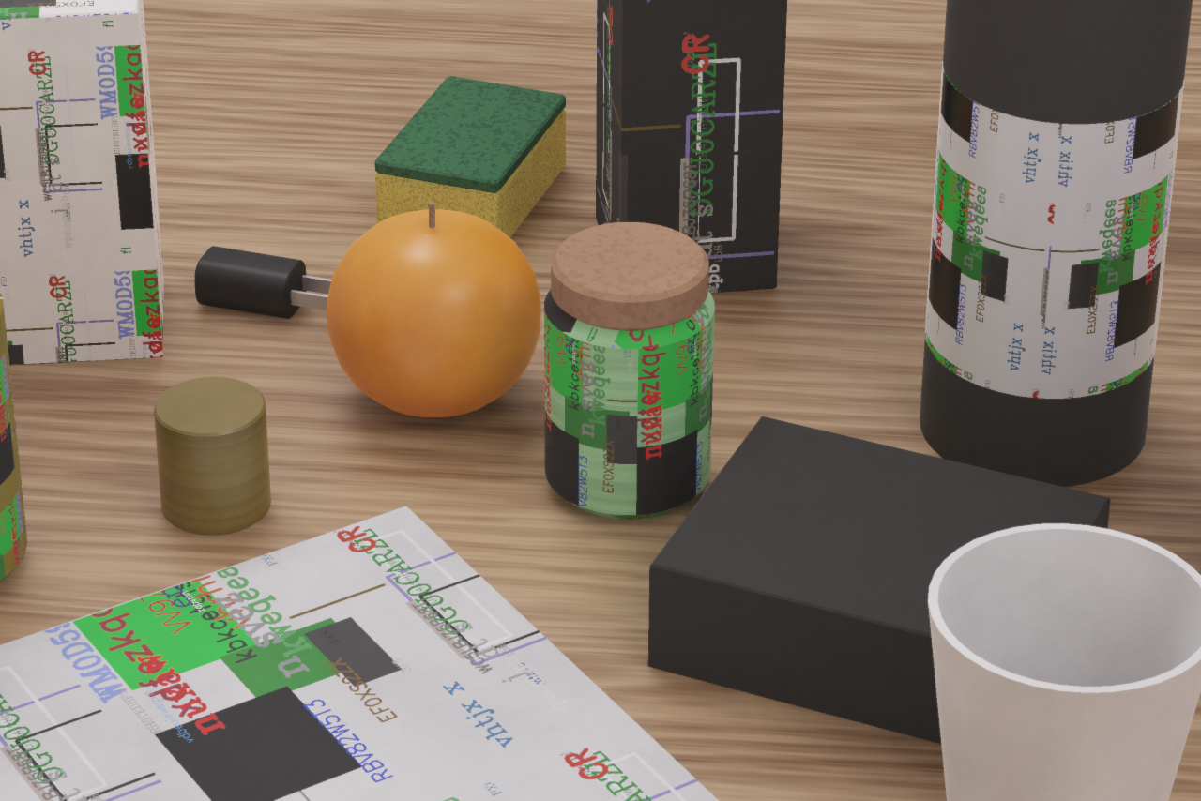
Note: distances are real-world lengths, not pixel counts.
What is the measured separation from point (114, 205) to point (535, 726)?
30.1 centimetres

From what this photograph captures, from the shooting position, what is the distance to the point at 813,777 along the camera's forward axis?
3.748 feet

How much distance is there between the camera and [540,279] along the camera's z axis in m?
1.424

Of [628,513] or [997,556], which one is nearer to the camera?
[997,556]

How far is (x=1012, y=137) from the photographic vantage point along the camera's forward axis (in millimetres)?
1219

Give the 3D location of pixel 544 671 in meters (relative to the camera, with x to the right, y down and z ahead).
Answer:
(-0.020, 0.095, 1.192)

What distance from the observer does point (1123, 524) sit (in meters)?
1.271

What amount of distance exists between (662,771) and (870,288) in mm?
337

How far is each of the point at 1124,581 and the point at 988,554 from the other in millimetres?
45

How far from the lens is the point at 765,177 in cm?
138.9

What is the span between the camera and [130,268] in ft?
4.413

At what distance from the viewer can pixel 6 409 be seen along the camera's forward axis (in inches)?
47.38

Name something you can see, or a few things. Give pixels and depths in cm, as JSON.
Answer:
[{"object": "sponge", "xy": [475, 153], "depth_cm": 144.2}, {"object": "cylinder", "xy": [212, 455], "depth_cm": 124.3}]

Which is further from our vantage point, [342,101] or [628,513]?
[342,101]

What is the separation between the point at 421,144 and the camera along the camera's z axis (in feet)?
4.753

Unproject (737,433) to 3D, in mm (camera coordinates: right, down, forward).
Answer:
(53, 13, 1323)

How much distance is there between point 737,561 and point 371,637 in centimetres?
13.6

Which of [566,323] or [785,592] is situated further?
[566,323]
